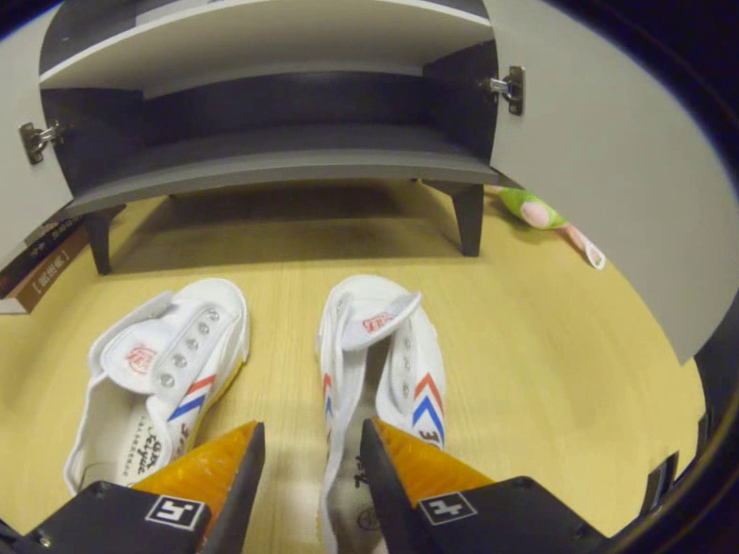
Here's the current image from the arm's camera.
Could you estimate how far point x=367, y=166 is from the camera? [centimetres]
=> Around 24.4 centimetres.
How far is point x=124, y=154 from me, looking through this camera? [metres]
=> 0.304 metres or so.
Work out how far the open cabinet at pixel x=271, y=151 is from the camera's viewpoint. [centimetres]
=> Maybe 27.7 centimetres.
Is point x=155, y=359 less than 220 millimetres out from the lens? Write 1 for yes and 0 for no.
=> 1
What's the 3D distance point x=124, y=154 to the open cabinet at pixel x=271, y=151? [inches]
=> They're about 10.4 inches apart.
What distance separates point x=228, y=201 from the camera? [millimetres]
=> 441 millimetres.
